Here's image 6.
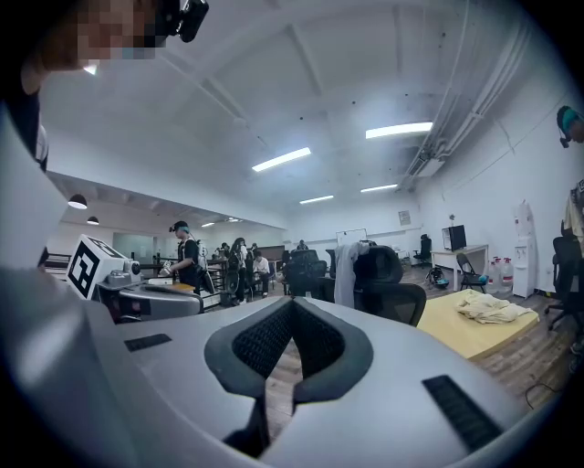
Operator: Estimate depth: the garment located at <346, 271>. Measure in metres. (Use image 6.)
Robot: 0.5 metres
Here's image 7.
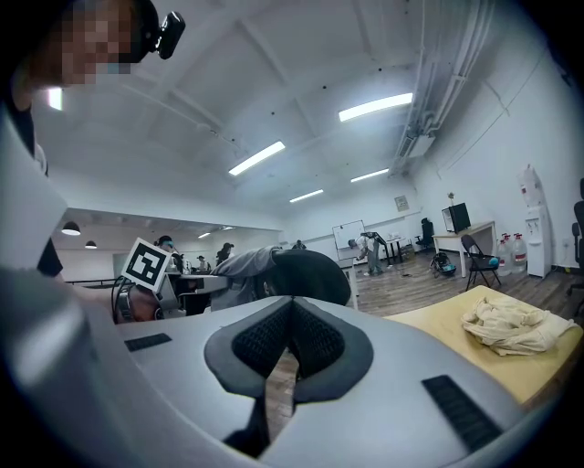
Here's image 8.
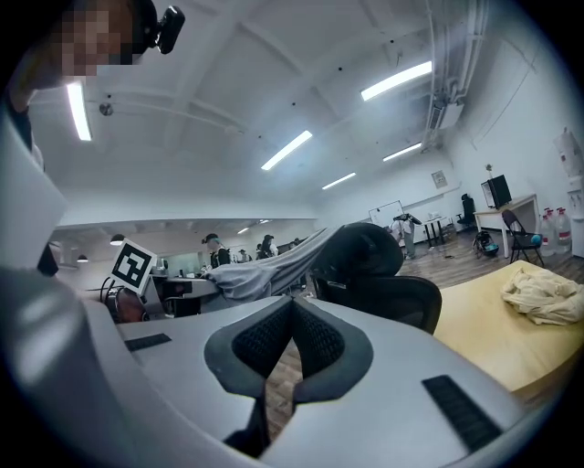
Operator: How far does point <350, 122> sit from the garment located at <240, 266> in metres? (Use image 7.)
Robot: 3.5 metres
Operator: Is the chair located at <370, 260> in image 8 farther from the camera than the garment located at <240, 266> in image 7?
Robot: yes
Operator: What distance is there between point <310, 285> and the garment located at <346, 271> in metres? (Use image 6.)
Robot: 1.3 metres
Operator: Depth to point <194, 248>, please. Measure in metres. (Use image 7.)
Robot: 4.4 metres
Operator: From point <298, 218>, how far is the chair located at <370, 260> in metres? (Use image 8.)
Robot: 5.0 metres
